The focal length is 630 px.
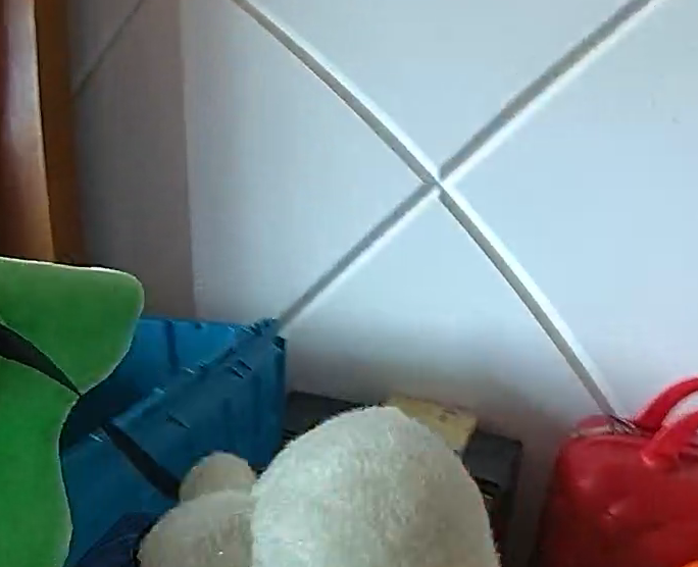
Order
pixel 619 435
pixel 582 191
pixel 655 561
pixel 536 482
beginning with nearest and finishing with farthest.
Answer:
pixel 655 561 < pixel 619 435 < pixel 582 191 < pixel 536 482

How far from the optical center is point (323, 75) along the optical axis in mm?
645

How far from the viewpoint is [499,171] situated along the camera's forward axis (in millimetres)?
610

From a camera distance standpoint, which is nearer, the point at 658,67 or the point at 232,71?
the point at 658,67

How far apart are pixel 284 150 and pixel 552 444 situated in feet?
1.398

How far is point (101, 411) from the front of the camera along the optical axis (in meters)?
0.646

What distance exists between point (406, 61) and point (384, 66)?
2.4 centimetres

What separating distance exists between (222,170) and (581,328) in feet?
1.385

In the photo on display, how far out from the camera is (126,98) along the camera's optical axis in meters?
0.717

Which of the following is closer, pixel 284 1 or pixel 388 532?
pixel 388 532

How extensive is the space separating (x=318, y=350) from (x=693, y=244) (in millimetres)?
428

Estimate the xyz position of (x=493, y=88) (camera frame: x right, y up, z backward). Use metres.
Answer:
(0.146, 0.198, -0.594)

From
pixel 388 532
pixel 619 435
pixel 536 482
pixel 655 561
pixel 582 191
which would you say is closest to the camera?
pixel 388 532

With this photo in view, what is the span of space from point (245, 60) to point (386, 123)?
172 millimetres

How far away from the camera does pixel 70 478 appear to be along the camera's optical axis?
0.992ft

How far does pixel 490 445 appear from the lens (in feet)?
2.005

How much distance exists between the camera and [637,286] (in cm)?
58.6

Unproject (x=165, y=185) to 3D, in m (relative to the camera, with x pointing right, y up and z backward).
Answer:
(-0.213, 0.124, -0.726)

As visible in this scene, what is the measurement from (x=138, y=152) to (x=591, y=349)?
55.9cm

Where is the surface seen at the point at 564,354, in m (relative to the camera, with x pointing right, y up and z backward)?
(0.225, -0.063, -0.622)

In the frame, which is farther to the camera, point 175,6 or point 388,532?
point 175,6

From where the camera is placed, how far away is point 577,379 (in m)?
0.622

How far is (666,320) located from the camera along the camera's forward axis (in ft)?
1.905
